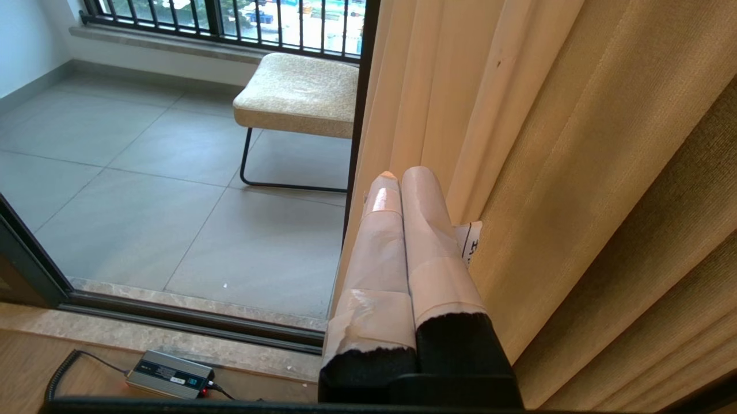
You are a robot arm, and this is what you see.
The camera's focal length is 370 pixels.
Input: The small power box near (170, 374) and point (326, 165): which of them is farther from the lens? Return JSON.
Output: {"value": "point (326, 165)"}
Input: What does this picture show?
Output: Two gripper fingers wrapped in pale tape point toward a tan curtain beside an open doorway, with a cushioned seat on a grey tiled balcony and a small metal device with cables on the wooden floor inside.
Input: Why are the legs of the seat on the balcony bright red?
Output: They aren't red; the seat's visible legs are black.
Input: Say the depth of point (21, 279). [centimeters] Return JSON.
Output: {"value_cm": 107}
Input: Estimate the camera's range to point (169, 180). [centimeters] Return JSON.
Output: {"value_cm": 176}
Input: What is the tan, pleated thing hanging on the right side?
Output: A curtain
